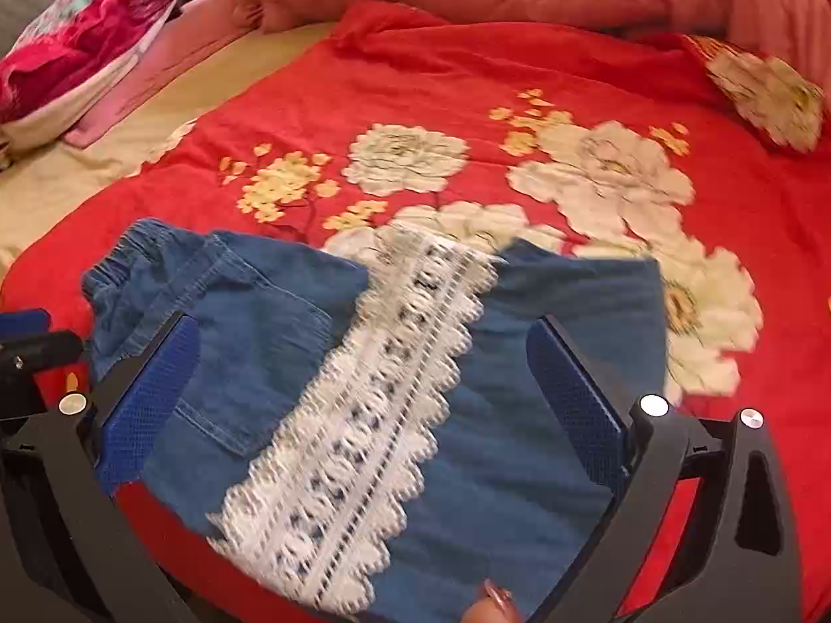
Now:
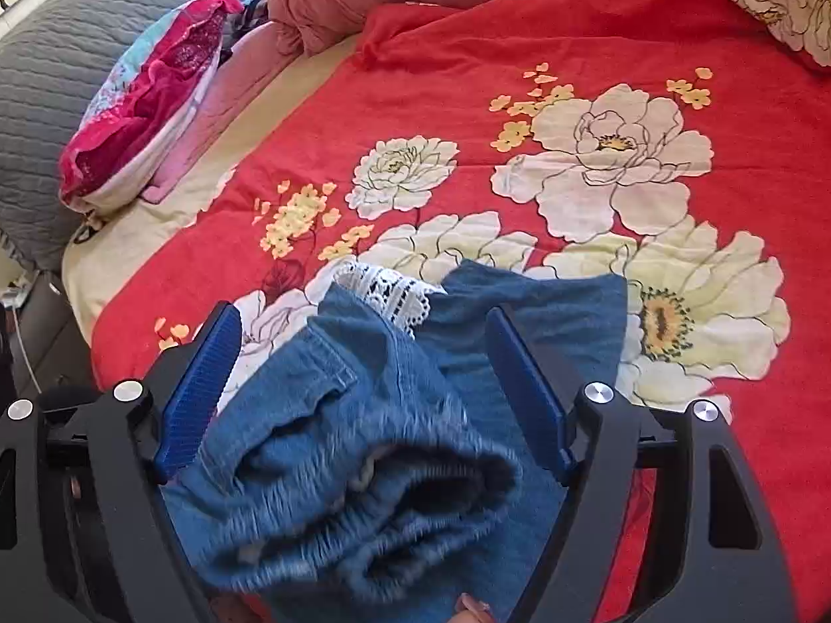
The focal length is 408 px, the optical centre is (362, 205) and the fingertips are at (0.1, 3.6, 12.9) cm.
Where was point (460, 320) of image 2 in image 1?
[524, 288]
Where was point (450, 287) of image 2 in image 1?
[509, 259]
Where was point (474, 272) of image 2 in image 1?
[525, 250]
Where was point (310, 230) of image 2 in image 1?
[303, 198]
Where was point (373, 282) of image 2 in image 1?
[428, 246]
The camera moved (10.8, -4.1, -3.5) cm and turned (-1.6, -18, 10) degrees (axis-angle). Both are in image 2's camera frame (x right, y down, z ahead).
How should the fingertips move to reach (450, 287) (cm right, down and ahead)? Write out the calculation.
Match in image 1: (509, 259)
Lens distortion: small
Corrected for the turn = (509, 259) rotated by (1.6, 18, -10) degrees = (686, 213)
Disparity in x = 686 − 450 = 236 px
Pixels from centre = 686 − 362 = 324 px
Depth = (focal length × move right − pixels from centre × move ahead) / disparity = (408 × 10.8 − 324 × (-3.5)) / 236 = (4406.4 − (-1134)) / 236 = 5540.4 / 236 = 23.5 cm
Right of the camera ≈ 5.2 cm
Down from the camera ≈ 4.9 cm
Offset = (right, down, depth) − fingertips = (5.2, 4.9, 23.5) − (0.1, 3.6, 12.9) = (5.1, 1.3, 10.6) cm
Between the fingers? no
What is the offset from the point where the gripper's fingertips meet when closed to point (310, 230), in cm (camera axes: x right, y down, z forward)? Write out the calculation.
Match in image 1: (303, 198)
Lens distortion: small
Corrected for the turn = (303, 198) rotated by (1.6, 18, -10) degrees = (430, 186)
Disparity in x = 430 − 310 = 120 px
Pixels from centre = 430 − 362 = 68 px
Depth = (focal length × move right − pixels from centre × move ahead) / disparity = (408 × 10.8 − 68 × (-3.5)) / 120 = (4406.4 − (-238)) / 120 = 4644.4 / 120 = 38.7 cm
Right of the camera = (x − centre x) × depth / focal length = (310 − 362) × 38.7 / 408 = -4.9 cm
Down from the camera = (y − centre y) × depth / focal length = (230 − 205) × 38.7 / 408 = 2.4 cm
Offset = (right, down, depth) − fingertips = (-4.9, 2.4, 38.7) − (0.1, 3.6, 12.9) = (-5.0, -1.2, 25.8) cm
Between the fingers? no
